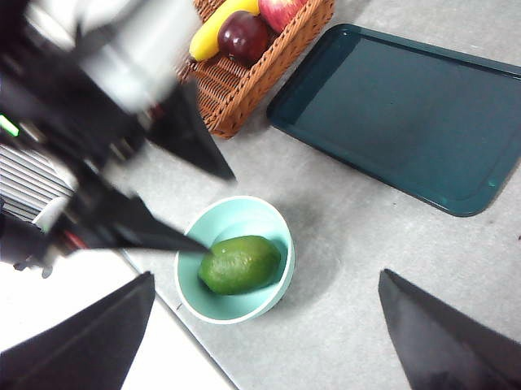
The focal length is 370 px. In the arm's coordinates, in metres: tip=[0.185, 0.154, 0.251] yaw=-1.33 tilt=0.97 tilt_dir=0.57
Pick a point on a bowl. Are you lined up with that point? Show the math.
Bowl: pixel (232, 217)
Going straight down, the gripper lands at: (381, 359)
Offset right in the image ≈ -0.127 m
Offset up in the image ≈ 0.136 m
Image right, in the arm's axes = (cos(yaw), sin(yaw)) = (cos(-1.33), sin(-1.33)) = (0.238, -0.971)
Image up, in the arm's axes = (-sin(yaw), cos(yaw)) = (0.971, 0.238)
Move = offset right × image right + offset up × image up = -0.127 × (0.238, -0.971) + 0.136 × (0.971, 0.238) = (0.102, 0.156) m
Target = tip + move = (0.185, 0.154) + (0.102, 0.156) = (0.287, 0.310) m
Length of the move = √(0.102² + 0.156²) = 0.186 m
Lined up (within 0.02 m)? 0.186 ≥ 0.02, so no
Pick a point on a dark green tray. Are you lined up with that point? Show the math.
Dark green tray: pixel (424, 117)
Going straight down, the gripper lands at: (381, 359)
Offset right in the image ≈ 0.076 m
Offset up in the image ≈ 0.223 m
Image right, in the arm's axes = (cos(yaw), sin(yaw)) = (cos(-1.33), sin(-1.33)) = (0.238, -0.971)
Image up, in the arm's axes = (-sin(yaw), cos(yaw)) = (0.971, 0.238)
Move = offset right × image right + offset up × image up = 0.076 × (0.238, -0.971) + 0.223 × (0.971, 0.238) = (0.235, -0.021) m
Target = tip + move = (0.185, 0.154) + (0.235, -0.021) = (0.420, 0.133) m
Length of the move = √(0.235² + (-0.021)²) = 0.236 m
Lined up (within 0.02 m)? 0.236 ≥ 0.02, so no
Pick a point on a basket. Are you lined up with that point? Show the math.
Basket: pixel (232, 106)
Going straight down, the gripper lands at: (381, 359)
Offset right in the image ≈ -0.115 m
Offset up in the image ≈ 0.257 m
Image right, in the arm's axes = (cos(yaw), sin(yaw)) = (cos(-1.33), sin(-1.33)) = (0.238, -0.971)
Image up, in the arm's axes = (-sin(yaw), cos(yaw)) = (0.971, 0.238)
Move = offset right × image right + offset up × image up = -0.115 × (0.238, -0.971) + 0.257 × (0.971, 0.238) = (0.222, 0.173) m
Target = tip + move = (0.185, 0.154) + (0.222, 0.173) = (0.407, 0.327) m
Length of the move = √(0.222² + 0.173²) = 0.281 m
Lined up (within 0.02 m)? 0.281 ≥ 0.02, so no
